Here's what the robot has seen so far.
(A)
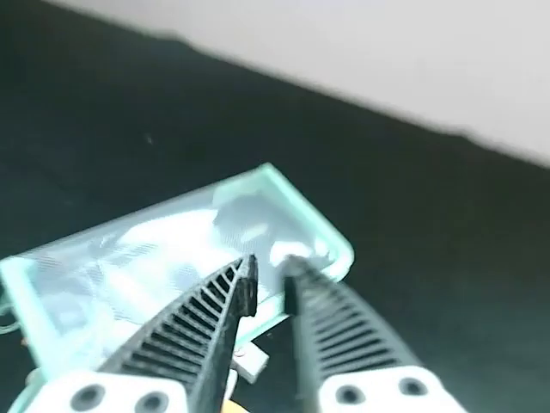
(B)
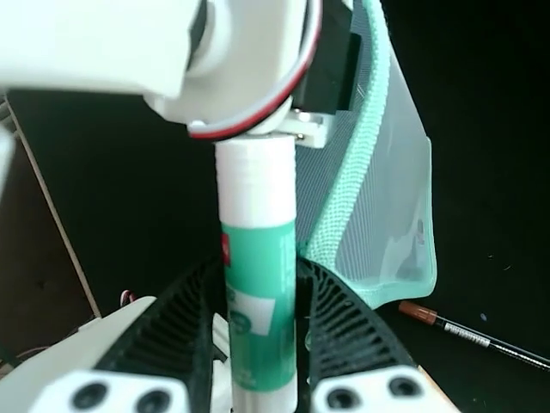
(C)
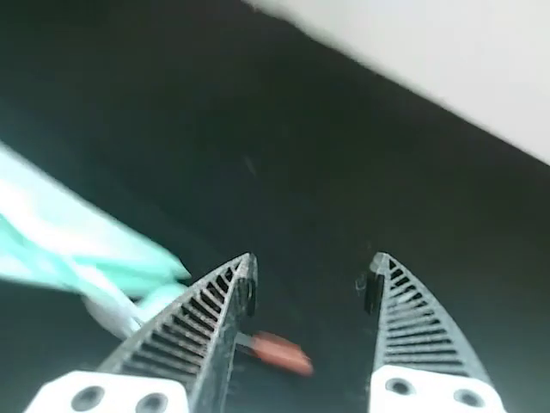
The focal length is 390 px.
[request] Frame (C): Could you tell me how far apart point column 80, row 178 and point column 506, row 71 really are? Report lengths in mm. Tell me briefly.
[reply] Looks like 479 millimetres.
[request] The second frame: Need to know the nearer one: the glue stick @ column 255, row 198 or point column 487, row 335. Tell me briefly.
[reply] The glue stick @ column 255, row 198.
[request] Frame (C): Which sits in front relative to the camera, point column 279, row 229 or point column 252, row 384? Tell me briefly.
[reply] Point column 252, row 384, it seems.
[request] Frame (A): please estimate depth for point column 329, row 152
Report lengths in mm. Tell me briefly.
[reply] Maybe 470 millimetres.
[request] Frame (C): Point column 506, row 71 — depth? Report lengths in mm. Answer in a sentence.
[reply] The camera is 441 millimetres from point column 506, row 71.
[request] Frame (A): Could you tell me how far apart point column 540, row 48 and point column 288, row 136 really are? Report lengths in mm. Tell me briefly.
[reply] About 307 millimetres, straight-line.
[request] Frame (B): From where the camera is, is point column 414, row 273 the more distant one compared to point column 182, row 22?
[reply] Yes
